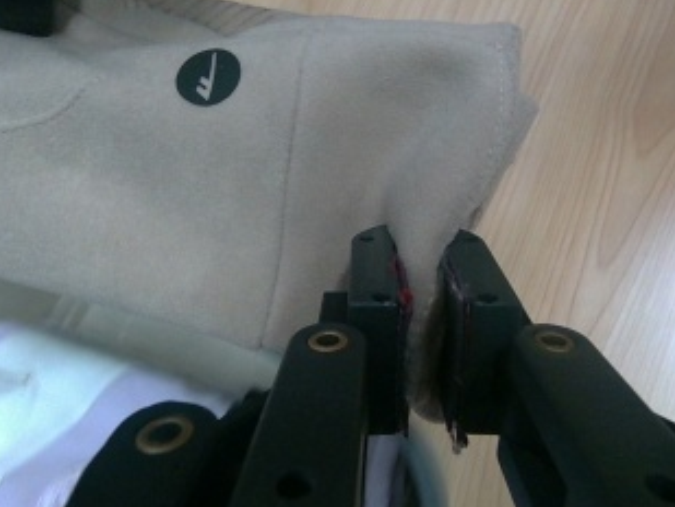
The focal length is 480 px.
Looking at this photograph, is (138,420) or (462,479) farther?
(462,479)

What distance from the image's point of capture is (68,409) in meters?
0.20

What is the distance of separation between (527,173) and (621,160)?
0.04 m

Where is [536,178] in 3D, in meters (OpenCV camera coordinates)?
(0.099, -0.037, 0.228)

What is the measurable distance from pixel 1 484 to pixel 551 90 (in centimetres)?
29.6

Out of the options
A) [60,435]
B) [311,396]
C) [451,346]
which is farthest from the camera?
[60,435]

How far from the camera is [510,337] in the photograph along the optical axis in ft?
0.24

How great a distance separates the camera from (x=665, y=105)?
21.6cm

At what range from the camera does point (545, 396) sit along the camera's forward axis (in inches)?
2.34

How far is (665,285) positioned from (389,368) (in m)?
0.18

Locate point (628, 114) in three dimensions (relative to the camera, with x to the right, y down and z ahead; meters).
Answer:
(0.142, -0.068, 0.222)

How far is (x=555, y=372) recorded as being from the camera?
0.06 meters

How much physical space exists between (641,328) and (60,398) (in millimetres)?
245

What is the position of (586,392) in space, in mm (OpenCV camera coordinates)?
(32, 18, 58)

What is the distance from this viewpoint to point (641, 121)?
21.8 centimetres

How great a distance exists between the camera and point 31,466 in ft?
0.61

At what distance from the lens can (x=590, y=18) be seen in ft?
0.80

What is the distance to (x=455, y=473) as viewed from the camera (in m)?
0.20

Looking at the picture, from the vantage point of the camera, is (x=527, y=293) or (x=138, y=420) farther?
(x=527, y=293)

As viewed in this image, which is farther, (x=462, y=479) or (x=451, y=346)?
(x=462, y=479)

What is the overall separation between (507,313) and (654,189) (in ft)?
0.60

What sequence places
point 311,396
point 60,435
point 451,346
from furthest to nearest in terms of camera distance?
1. point 60,435
2. point 451,346
3. point 311,396

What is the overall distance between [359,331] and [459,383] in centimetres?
2.0
